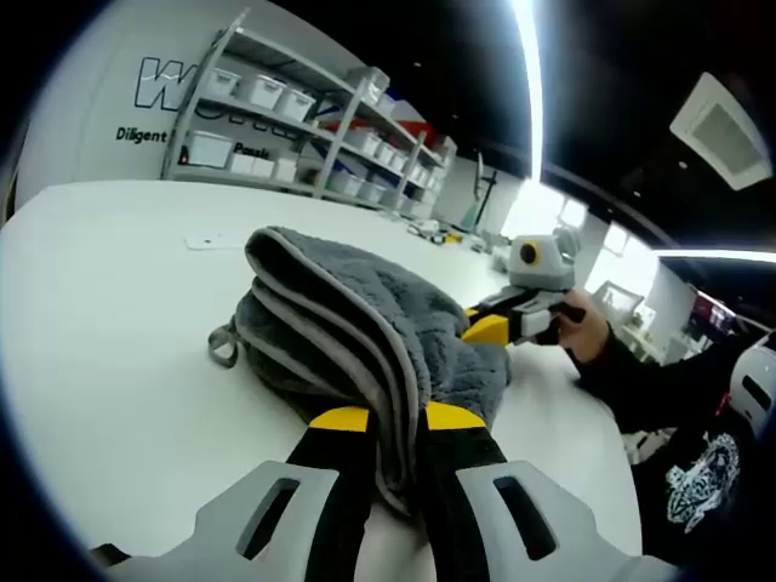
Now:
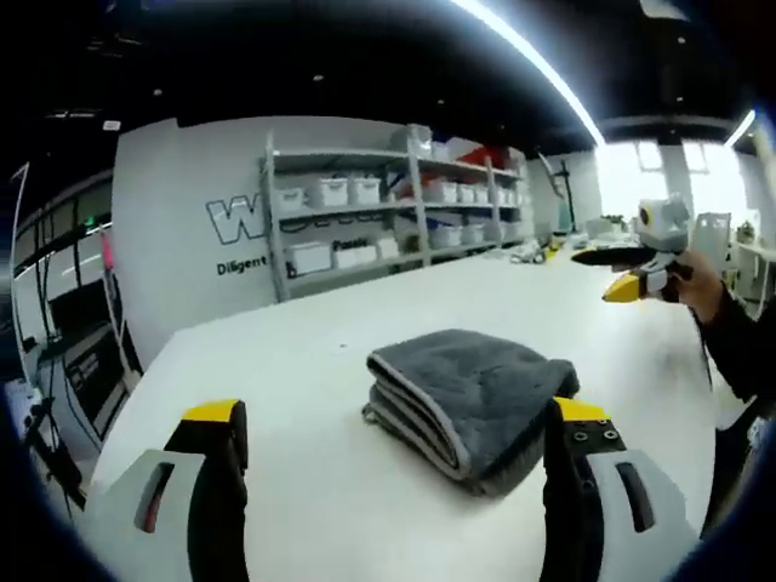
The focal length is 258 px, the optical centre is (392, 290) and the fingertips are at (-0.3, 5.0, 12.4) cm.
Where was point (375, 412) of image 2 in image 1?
[238, 343]
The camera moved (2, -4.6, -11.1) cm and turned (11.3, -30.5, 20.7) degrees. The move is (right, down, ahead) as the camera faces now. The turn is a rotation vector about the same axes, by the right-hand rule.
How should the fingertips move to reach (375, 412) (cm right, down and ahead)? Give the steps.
Same point in image 1: (238, 343)
Lens distortion: too large to triangulate
Depth ~ 26.1 cm
Right of the camera ~ -1.9 cm
Down from the camera ~ 13.5 cm
Offset = (right, down, depth) - fingertips = (-1.9, 13.5, 26.1) - (-0.3, 5.0, 12.4) = (-1.6, 8.5, 13.7) cm
Between the fingers? no
